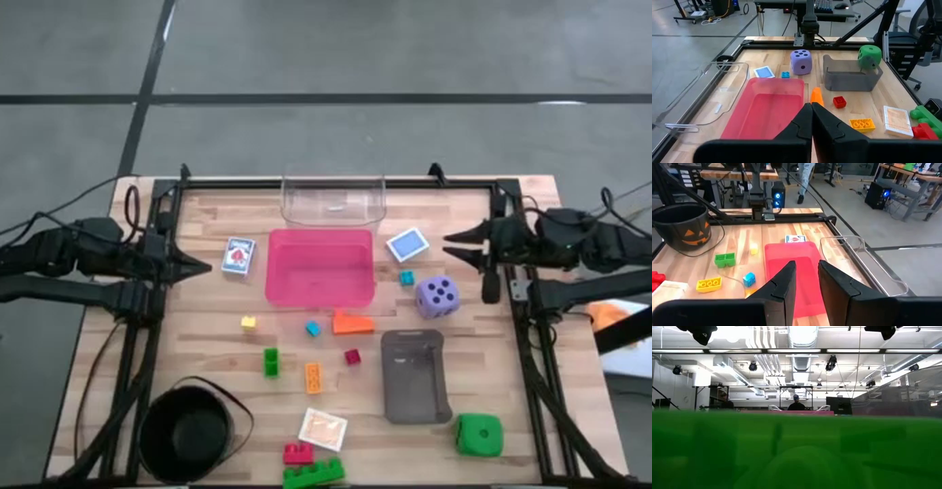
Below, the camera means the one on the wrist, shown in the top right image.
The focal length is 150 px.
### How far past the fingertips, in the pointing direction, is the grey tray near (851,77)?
About 37.6 cm.

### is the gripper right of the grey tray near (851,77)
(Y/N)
N.

